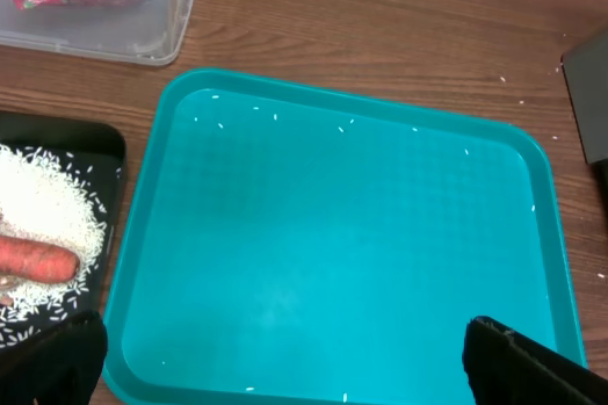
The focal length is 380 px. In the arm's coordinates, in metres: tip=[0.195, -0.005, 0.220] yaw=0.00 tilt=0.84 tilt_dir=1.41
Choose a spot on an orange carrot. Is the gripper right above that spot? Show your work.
Orange carrot: pixel (34, 260)
Going straight down, the gripper lands at: (235, 338)
Gap right in the picture ≈ -0.153 m
Gap up in the picture ≈ 0.052 m
Picture right, in the arm's axes = (cos(yaw), sin(yaw)) = (cos(0.00), sin(0.00)) = (1.000, 0.000)
Picture up, in the arm's axes = (-sin(yaw), cos(yaw)) = (0.000, 1.000)
Move = gap right · picture right + gap up · picture up = -0.153 · (1.000, 0.000) + 0.052 · (0.000, 1.000) = (-0.153, 0.052) m
Target = tip + move = (0.195, -0.005) + (-0.153, 0.052) = (0.042, 0.047) m
Length of the move = √((-0.153)² + 0.052²) = 0.162 m
Lined up (within 0.02 m)? 0.162 ≥ 0.02, so no
